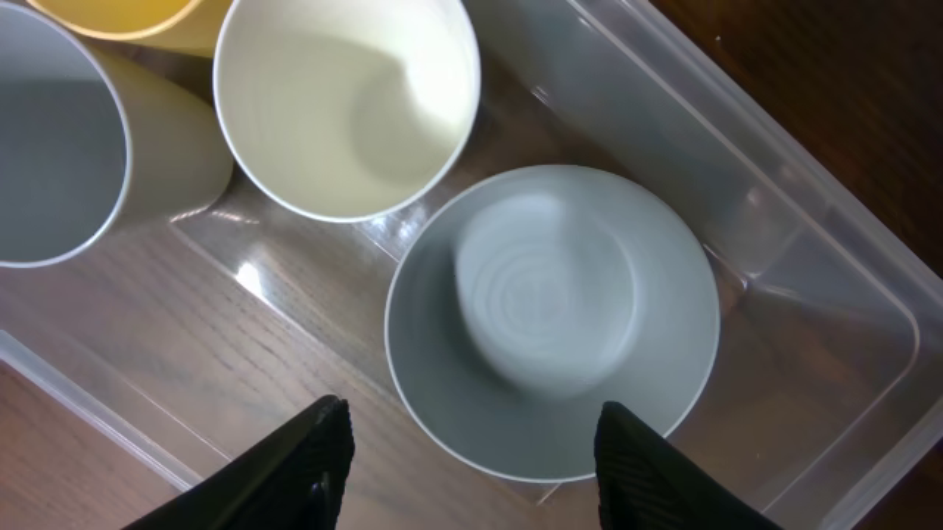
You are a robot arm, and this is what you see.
Which direction word would mislead someone about where the yellow cup seen at (171, 24) is relative to the white cup seen at (348, 74), right or left? Answer: right
To slide the yellow cup seen at (171, 24) until it touches the white cup seen at (348, 74), which way, left or right, must the yellow cup seen at (171, 24) be pushed as seen in the image? Answer: right
